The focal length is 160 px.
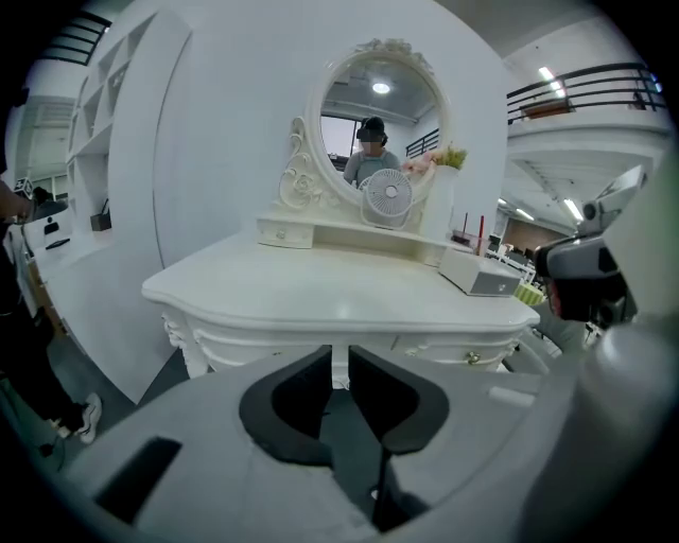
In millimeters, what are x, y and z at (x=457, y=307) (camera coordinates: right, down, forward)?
(252, 85, 291)

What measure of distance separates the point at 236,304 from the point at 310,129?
0.545 metres

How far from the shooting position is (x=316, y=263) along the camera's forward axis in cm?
39.8

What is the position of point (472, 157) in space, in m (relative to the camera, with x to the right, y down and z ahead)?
(0.555, -0.459, 0.473)

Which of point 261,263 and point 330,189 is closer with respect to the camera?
point 261,263

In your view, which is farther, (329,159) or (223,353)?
(329,159)

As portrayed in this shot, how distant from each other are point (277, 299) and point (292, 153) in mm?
484

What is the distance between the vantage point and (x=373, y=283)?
34.2 centimetres

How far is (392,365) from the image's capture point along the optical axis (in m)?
0.072

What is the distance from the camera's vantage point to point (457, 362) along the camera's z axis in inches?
11.67

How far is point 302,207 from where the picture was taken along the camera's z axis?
524mm

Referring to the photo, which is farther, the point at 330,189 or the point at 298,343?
the point at 330,189

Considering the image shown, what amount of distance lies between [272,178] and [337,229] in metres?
0.293

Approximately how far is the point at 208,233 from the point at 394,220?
0.730 meters

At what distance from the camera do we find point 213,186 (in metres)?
0.492

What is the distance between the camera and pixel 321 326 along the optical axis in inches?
8.47

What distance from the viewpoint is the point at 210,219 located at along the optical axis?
0.540 meters

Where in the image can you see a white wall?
[233, 127]
